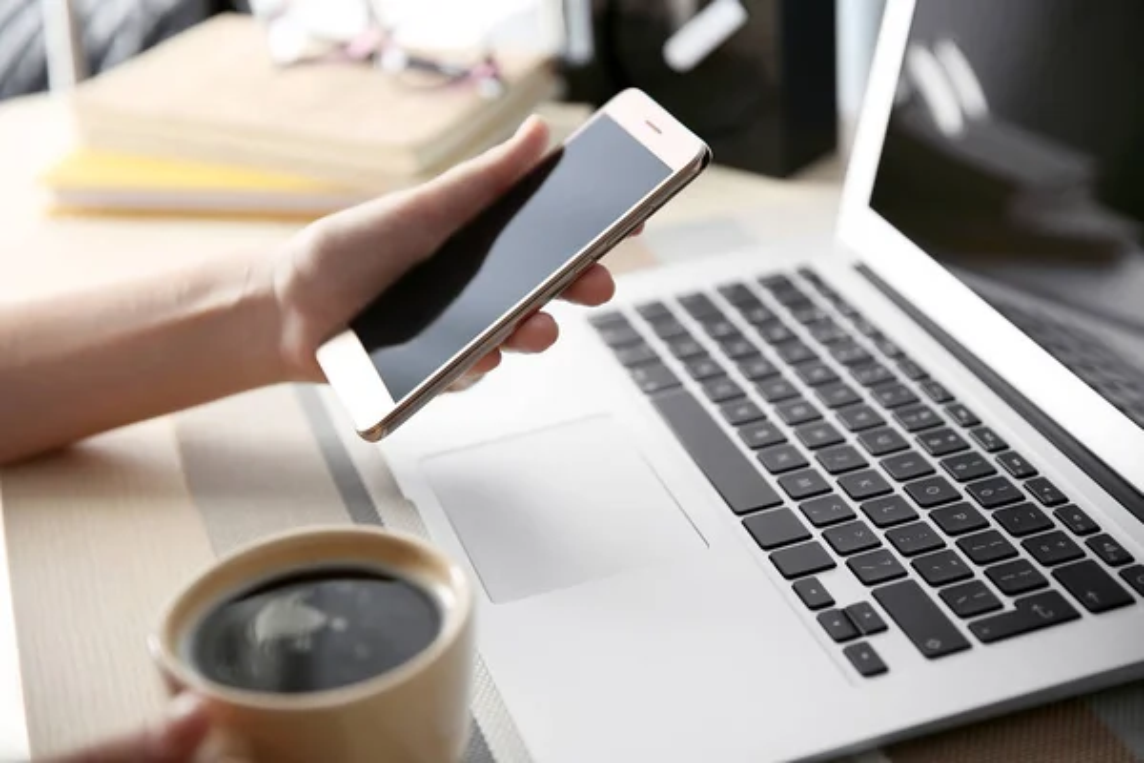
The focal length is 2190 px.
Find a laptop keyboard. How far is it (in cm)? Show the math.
Position in the image: (866, 472)
Opposite edges: (611, 311), (1072, 620)
Apparent size = sqrt((1072 - 611)**2 + (620 - 311)**2) = 555 px
True size ~ 19.4 cm
Distance = focal length * true size / apparent size = 2190 * 19.4 / 555 = 76.6 cm
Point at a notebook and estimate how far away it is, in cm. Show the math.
Position in the image: (292, 109)
Opposite edges: (71, 102), (551, 94)
Apparent size = sqrt((551 - 71)**2 + (102 - 94)**2) = 480 px
True size ~ 23.1 cm
Distance = focal length * true size / apparent size = 2190 * 23.1 / 480 = 105.4 cm
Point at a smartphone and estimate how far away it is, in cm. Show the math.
Position in the image: (511, 262)
Opposite edges: (344, 403), (675, 121)
Apparent size = sqrt((675 - 344)**2 + (403 - 121)**2) = 435 px
True size ~ 15.8 cm
Distance = focal length * true size / apparent size = 2190 * 15.8 / 435 = 79.5 cm
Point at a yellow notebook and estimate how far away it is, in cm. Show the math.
Position in the image: (187, 187)
Opposite edges: (42, 180), (374, 195)
Apparent size = sqrt((374 - 42)**2 + (195 - 180)**2) = 332 px
True size ~ 15.6 cm
Distance = focal length * true size / apparent size = 2190 * 15.6 / 332 = 102.9 cm
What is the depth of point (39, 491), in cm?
79.8
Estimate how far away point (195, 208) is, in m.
1.031
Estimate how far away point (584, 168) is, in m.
0.816
